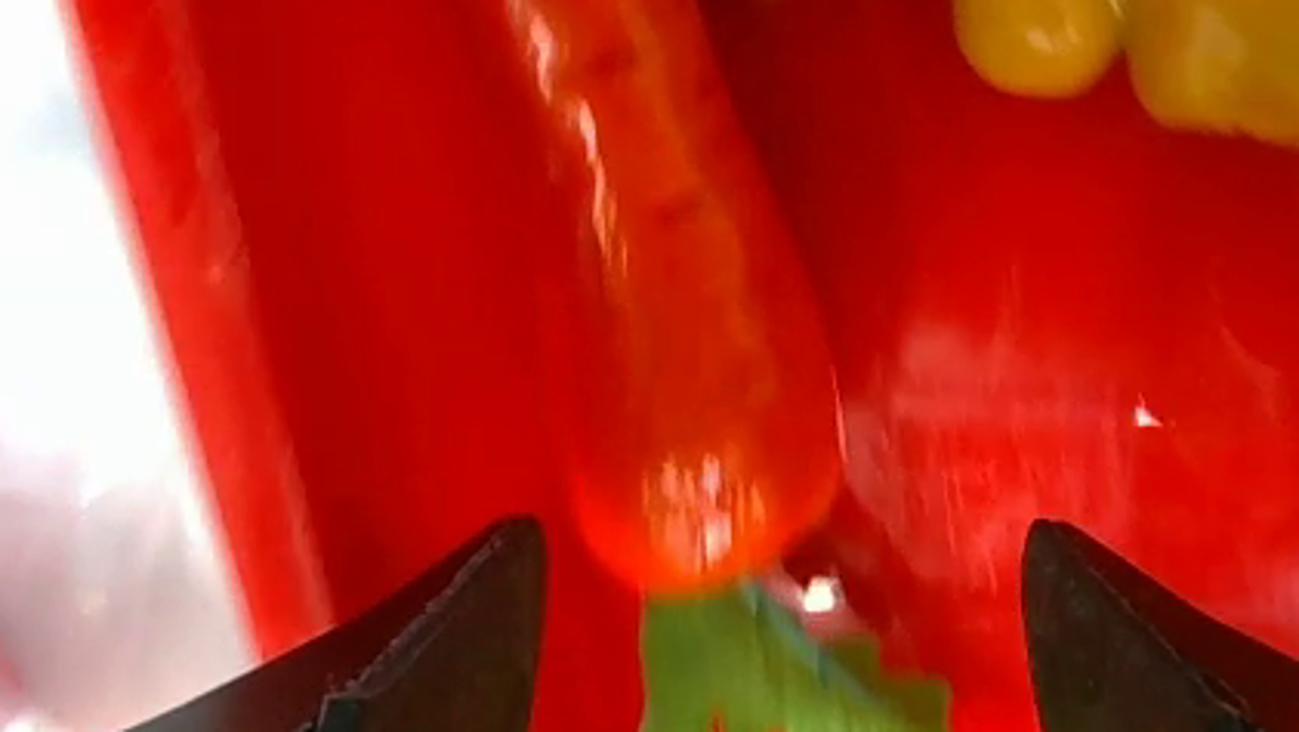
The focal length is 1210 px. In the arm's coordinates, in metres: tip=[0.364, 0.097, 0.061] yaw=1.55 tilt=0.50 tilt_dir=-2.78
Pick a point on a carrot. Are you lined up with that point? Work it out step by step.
Carrot: pixel (701, 437)
Where the gripper would land: (797, 503)
Offset right in the picture ≈ -0.010 m
Offset up in the picture ≈ 0.012 m
Picture right, in the arm's axes = (cos(yaw), sin(yaw)) = (cos(1.55), sin(1.55)) = (0.021, 1.000)
Picture up, in the arm's axes = (-sin(yaw), cos(yaw)) = (-1.000, 0.021)
Move = offset right × picture right + offset up × picture up = -0.010 × (0.021, 1.000) + 0.012 × (-1.000, 0.021) = (-0.012, -0.010) m
New position = tip + move = (0.364, 0.097) + (-0.012, -0.010) = (0.352, 0.087) m
Length of the move = √((-0.012)² + (-0.010)²) = 0.016 m
Lined up (within 0.02 m)? 0.016 < 0.02, so yes
